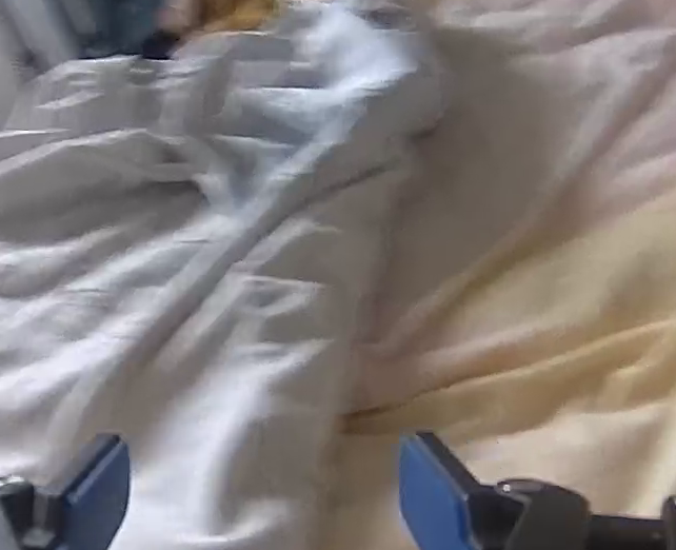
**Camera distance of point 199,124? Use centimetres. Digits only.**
40.8

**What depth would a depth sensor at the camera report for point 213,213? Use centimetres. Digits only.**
38.1

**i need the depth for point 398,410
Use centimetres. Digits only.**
25.4

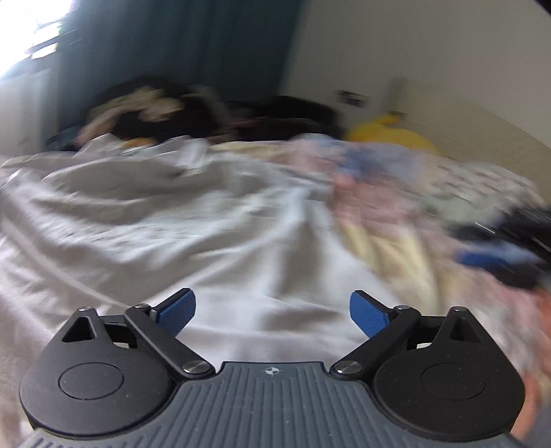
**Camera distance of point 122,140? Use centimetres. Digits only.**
95.3

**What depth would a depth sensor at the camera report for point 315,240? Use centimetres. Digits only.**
34.2

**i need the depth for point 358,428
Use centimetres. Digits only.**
4.1

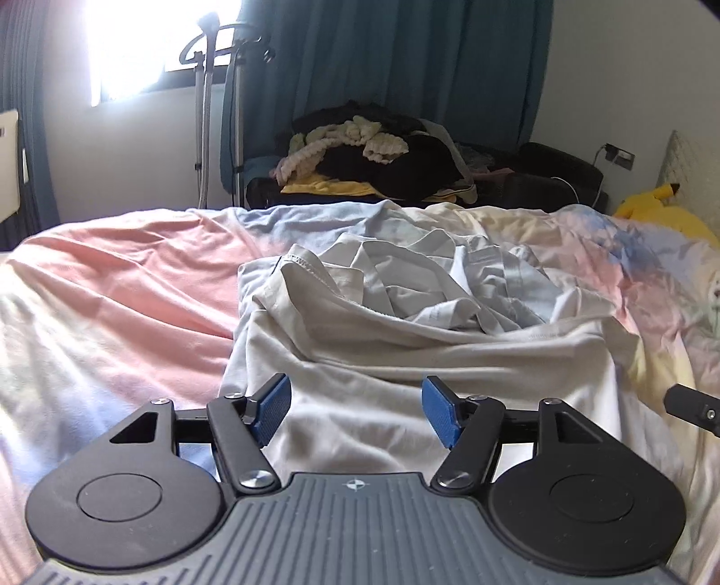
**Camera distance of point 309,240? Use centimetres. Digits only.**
42.5

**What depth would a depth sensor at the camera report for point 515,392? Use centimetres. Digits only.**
22.6

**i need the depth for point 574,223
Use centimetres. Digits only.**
62.0

